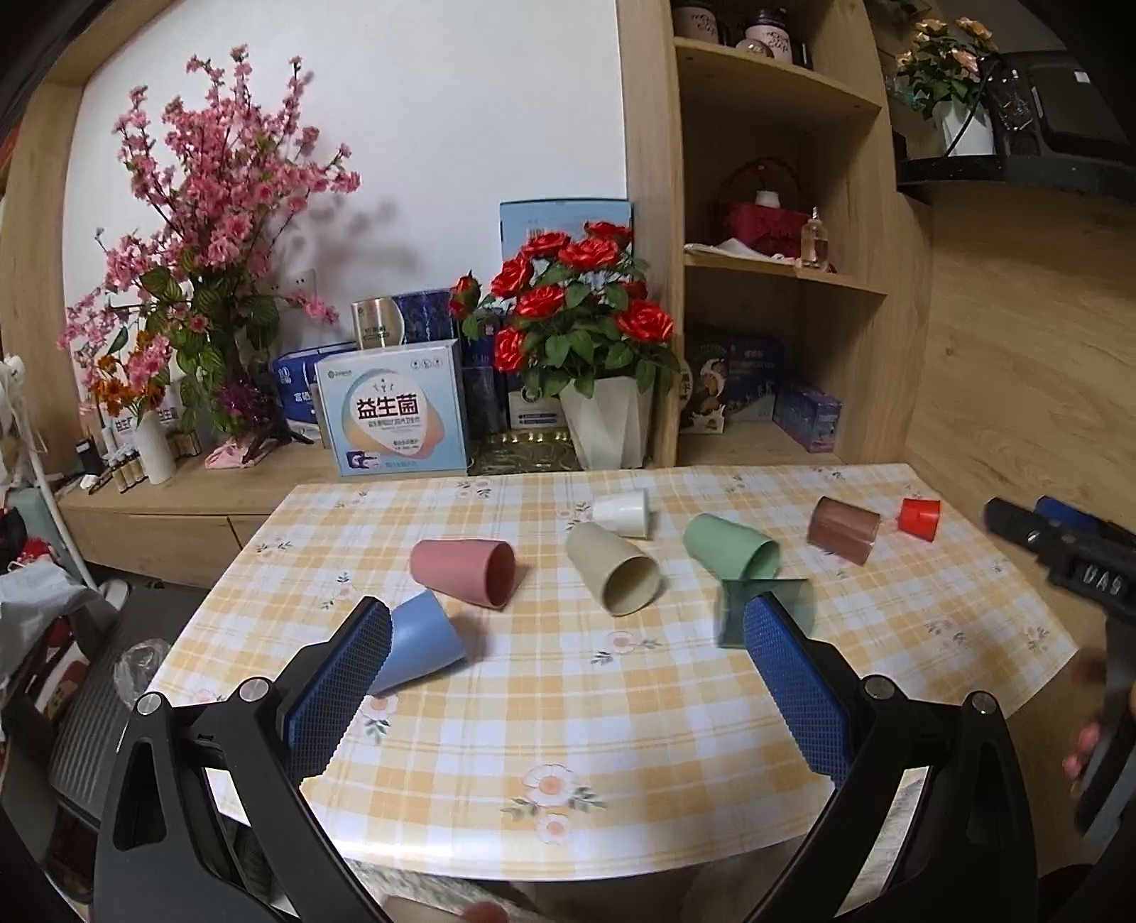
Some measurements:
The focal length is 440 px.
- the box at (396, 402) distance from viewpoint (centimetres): 74.2
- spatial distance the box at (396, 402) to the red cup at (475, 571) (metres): 0.450
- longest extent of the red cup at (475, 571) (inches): 4.6
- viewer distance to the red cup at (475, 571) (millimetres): 417
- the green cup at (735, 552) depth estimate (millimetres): 430
